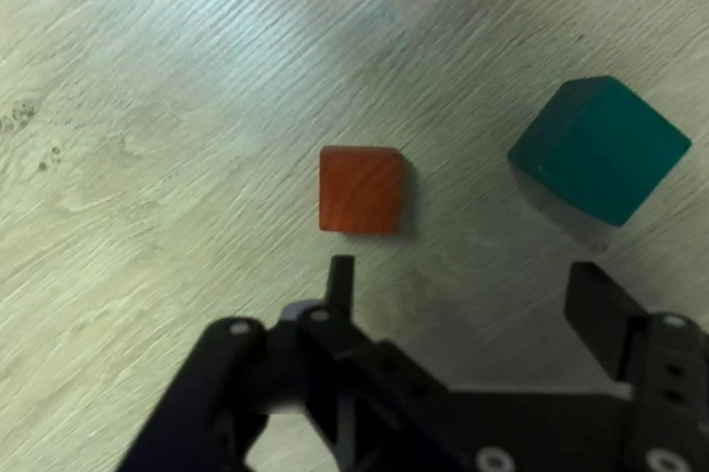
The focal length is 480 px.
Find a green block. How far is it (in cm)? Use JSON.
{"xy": [606, 155], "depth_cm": 21.3}
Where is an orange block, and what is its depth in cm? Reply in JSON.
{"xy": [362, 191], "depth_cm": 22.6}
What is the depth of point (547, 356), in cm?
29.1
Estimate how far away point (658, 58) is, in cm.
25.0
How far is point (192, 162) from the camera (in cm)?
25.7
